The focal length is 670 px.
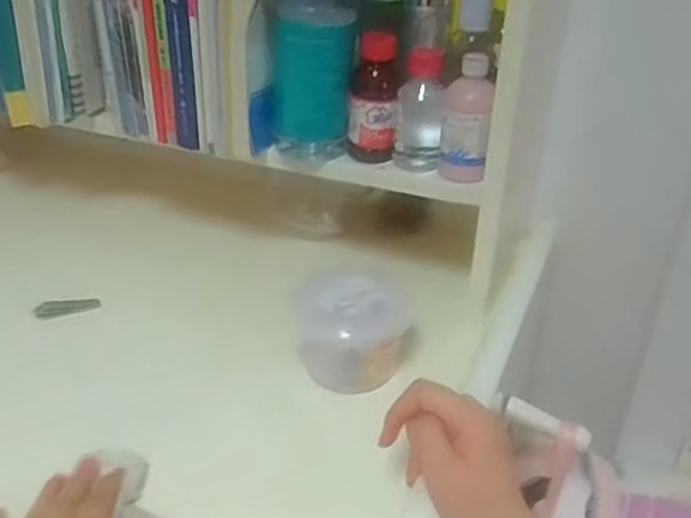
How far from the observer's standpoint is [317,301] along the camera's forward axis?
0.524 m

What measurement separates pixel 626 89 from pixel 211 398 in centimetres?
48.2

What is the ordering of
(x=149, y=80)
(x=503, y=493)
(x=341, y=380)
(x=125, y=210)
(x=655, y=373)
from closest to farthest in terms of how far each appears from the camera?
(x=503, y=493) < (x=341, y=380) < (x=149, y=80) < (x=655, y=373) < (x=125, y=210)

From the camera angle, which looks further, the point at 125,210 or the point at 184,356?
the point at 125,210

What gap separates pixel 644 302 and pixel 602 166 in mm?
153

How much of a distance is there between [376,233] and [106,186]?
0.361 m

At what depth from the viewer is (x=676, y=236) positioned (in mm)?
659

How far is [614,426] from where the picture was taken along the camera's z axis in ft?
2.510

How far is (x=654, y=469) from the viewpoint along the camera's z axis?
2.468 feet

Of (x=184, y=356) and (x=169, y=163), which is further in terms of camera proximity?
(x=169, y=163)

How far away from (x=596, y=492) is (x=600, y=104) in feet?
1.235

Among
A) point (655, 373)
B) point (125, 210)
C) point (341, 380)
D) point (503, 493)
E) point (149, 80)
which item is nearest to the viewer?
point (503, 493)

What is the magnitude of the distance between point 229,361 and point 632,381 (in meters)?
0.446

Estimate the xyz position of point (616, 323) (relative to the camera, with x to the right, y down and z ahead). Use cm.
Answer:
(29.8, 7.1, 73.6)

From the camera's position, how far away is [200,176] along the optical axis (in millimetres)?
869

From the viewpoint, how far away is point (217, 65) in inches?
22.05

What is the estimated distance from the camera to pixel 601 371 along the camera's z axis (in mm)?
758

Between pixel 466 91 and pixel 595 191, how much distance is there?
23.7 cm

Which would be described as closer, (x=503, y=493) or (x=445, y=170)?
(x=503, y=493)

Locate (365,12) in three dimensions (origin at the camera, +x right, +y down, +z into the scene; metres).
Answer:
(0.017, -0.214, 0.582)

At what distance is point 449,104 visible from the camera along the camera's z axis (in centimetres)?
55.1

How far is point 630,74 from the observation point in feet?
2.063

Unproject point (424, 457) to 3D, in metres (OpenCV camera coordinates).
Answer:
(0.046, 0.116, 0.391)
